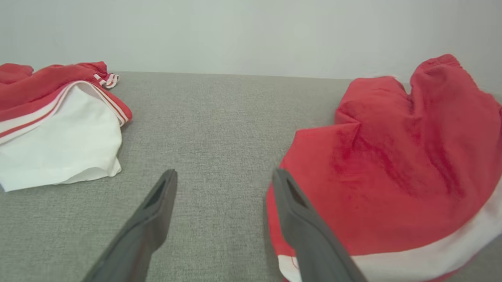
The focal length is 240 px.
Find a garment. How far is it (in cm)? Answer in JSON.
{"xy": [402, 169], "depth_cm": 20.9}
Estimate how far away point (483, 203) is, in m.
0.182
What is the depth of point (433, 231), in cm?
17.2
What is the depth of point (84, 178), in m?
0.200
